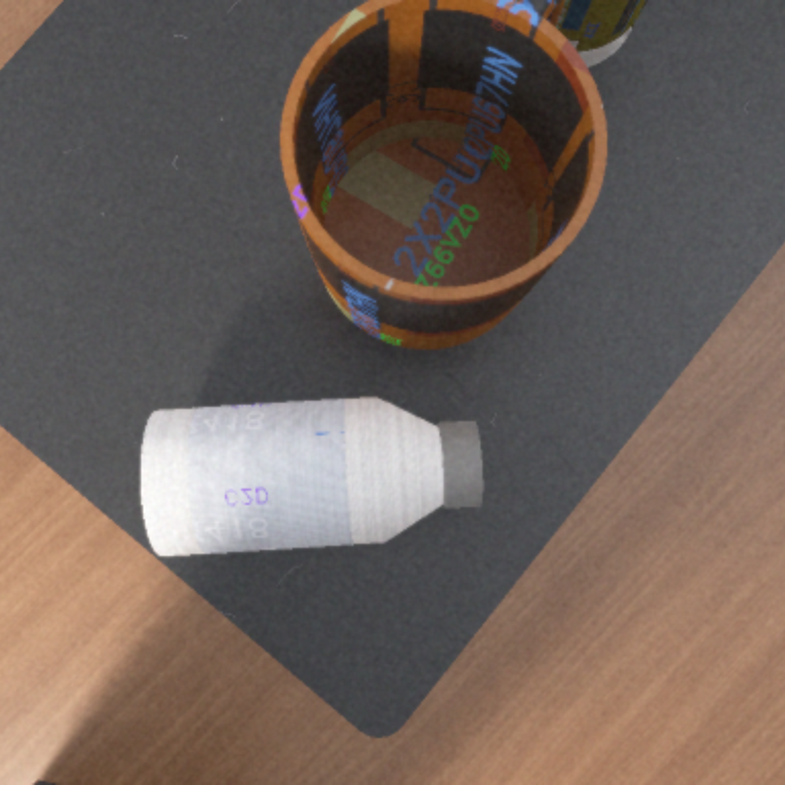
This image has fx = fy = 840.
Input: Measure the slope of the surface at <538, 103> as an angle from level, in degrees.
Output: 89
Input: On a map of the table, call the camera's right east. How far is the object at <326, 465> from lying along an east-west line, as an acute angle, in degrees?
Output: 4
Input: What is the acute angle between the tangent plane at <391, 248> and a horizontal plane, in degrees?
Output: 0
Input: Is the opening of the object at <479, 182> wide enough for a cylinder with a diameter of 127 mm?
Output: no
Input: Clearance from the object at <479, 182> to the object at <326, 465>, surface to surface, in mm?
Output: 23
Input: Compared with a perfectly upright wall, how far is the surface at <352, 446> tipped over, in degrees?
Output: 72
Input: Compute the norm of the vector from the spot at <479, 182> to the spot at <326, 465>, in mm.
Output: 131
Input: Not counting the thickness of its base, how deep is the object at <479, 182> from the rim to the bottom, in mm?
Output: 94
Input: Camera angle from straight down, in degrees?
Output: 6
